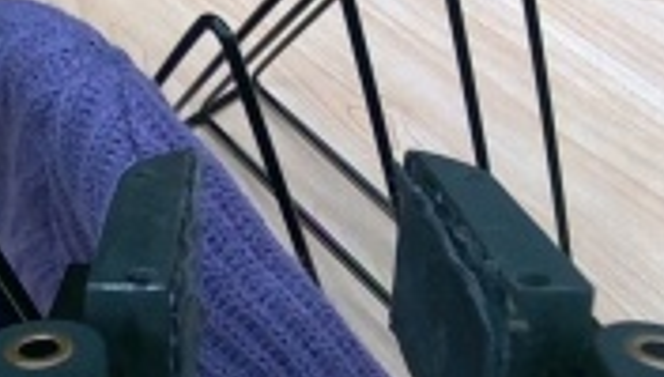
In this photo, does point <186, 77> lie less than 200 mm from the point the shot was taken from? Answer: No.
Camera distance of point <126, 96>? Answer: About 153 mm from the camera.
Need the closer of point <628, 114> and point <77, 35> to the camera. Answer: That's point <77, 35>.
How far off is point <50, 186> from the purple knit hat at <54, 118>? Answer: Around 15 mm.
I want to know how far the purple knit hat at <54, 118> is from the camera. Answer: I'd estimate 153 mm.
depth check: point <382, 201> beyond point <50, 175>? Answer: Yes.
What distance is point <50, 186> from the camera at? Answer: The depth is 159 mm.
